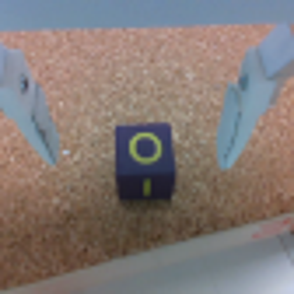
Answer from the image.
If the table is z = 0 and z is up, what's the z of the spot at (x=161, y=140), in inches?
About 1.4 inches.
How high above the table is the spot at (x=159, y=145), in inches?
About 1.3 inches.
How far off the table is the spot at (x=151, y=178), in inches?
About 1.1 inches.
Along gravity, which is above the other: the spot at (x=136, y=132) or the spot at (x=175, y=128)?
The spot at (x=136, y=132).
